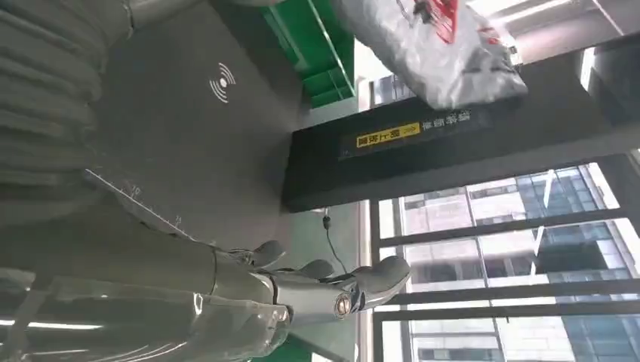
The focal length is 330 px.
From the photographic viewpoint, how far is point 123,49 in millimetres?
287

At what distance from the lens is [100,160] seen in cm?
24.9

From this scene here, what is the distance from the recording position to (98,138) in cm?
25.0
